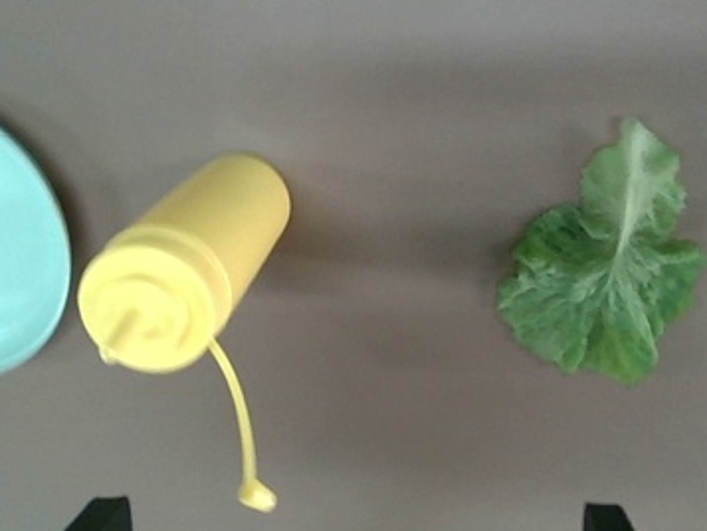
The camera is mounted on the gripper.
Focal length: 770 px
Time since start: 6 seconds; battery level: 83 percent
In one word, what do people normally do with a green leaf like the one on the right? Eat
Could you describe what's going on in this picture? A few items are spread out on a plain greyish-brown surface, seen from above. There is a yellow squeeze bottle, a green lettuce leaf on the right, and part of a round light-blue object at the left edge. Two dark gripper tips poke in at the bottom.
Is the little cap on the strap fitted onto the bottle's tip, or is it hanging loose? The little cap is hanging loose on its strap.
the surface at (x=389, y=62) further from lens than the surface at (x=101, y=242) No
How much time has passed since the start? 6 seconds
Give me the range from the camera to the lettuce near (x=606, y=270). 0.46 meters
